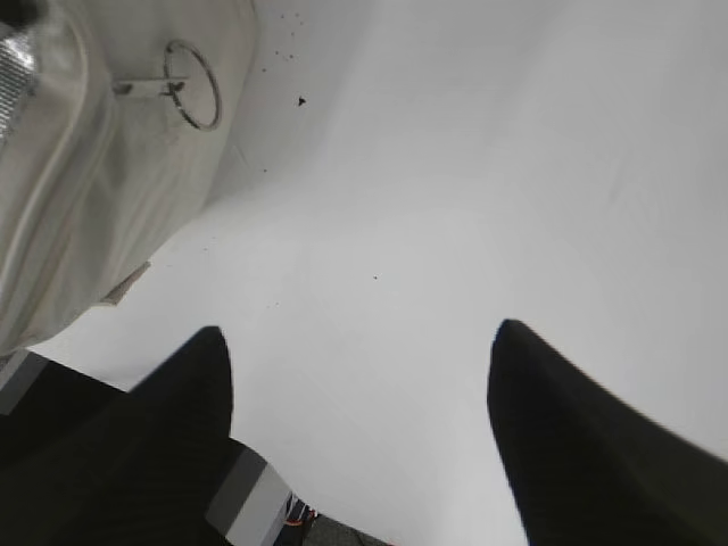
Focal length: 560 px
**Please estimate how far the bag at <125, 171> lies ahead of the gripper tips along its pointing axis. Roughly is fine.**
The bag at <125, 171> is 7 cm ahead.

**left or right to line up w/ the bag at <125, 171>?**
Left.

